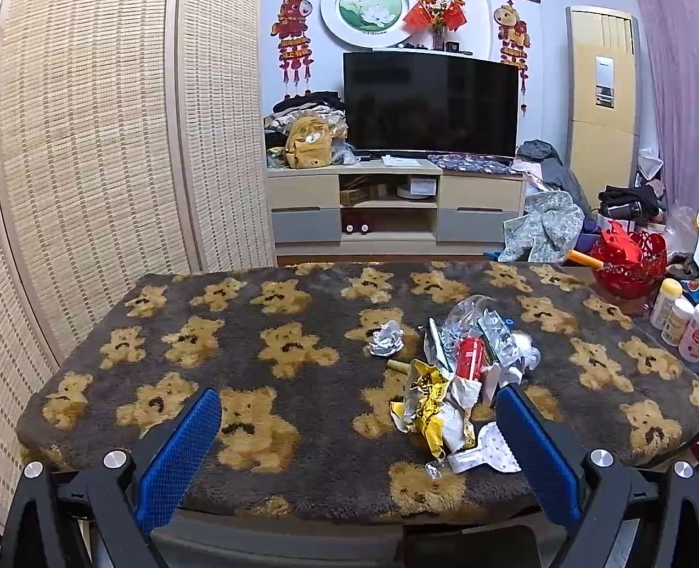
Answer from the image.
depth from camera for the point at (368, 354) about 478 mm
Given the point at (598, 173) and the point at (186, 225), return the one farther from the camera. the point at (598, 173)
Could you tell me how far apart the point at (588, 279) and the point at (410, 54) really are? about 1687 mm
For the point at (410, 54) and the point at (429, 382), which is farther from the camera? the point at (410, 54)
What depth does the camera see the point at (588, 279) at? about 657 mm
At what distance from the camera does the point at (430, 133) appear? about 1852 mm
